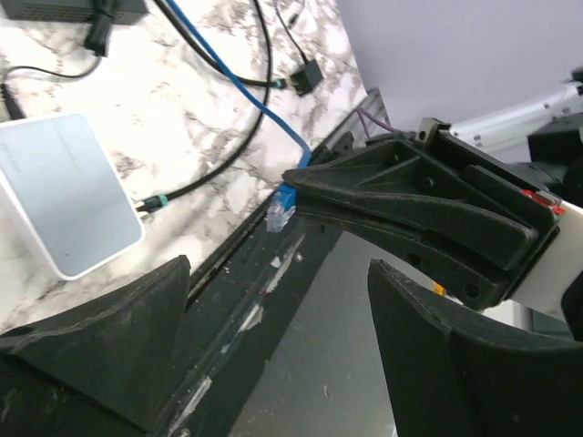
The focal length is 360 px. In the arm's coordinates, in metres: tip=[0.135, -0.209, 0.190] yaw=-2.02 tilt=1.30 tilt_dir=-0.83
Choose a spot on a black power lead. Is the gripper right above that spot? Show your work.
Black power lead: at (152, 204)
Where the gripper would land: (81, 283)
Offset right in the image ≈ 0.041 m
Offset up in the image ≈ 0.065 m
Image right, in the arm's axes = (cos(yaw), sin(yaw)) = (cos(-2.02), sin(-2.02)) = (-0.434, -0.901)
Image up, in the arm's axes = (-sin(yaw), cos(yaw)) = (0.901, -0.434)
Move = offset right * image right + offset up * image up = 0.041 * (-0.434, -0.901) + 0.065 * (0.901, -0.434) = (0.041, -0.065) m
New position = tip + move = (0.135, -0.209) + (0.041, -0.065) = (0.176, -0.274) m
Distance to move = sqrt(0.041^2 + (-0.065)^2) = 0.077 m
Lined up (within 0.02 m)? 0.077 >= 0.02, so no
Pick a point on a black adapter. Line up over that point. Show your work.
Black adapter: at (308, 76)
Where the gripper would land: (81, 283)
Offset right in the image ≈ 0.252 m
Offset up in the image ≈ 0.300 m
Image right, in the arm's axes = (cos(yaw), sin(yaw)) = (cos(-2.02), sin(-2.02)) = (-0.434, -0.901)
Image up, in the arm's axes = (-sin(yaw), cos(yaw)) = (0.901, -0.434)
Move = offset right * image right + offset up * image up = 0.252 * (-0.434, -0.901) + 0.300 * (0.901, -0.434) = (0.161, -0.357) m
New position = tip + move = (0.135, -0.209) + (0.161, -0.357) = (0.296, -0.566) m
Distance to move = sqrt(0.161^2 + (-0.357)^2) = 0.392 m
Already lined up (within 0.02 m)? 0.392 >= 0.02, so no
